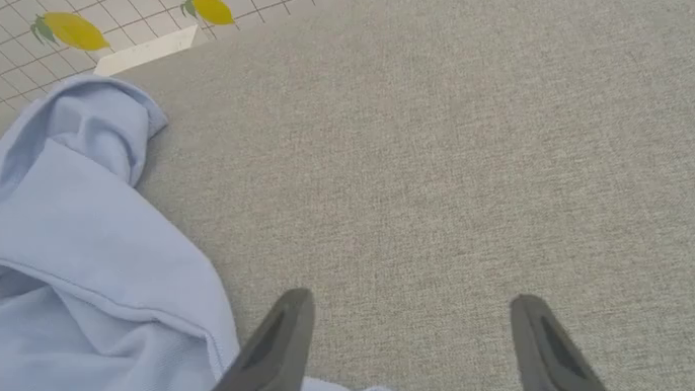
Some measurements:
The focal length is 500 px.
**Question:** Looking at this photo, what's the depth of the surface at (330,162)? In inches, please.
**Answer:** 10.5

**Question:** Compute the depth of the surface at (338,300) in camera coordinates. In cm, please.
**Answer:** 21.3

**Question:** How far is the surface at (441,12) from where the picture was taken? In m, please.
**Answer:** 0.322

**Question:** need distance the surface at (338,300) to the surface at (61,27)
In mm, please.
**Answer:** 967

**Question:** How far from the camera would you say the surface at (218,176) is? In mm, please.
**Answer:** 294

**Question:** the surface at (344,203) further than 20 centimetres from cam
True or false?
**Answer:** true

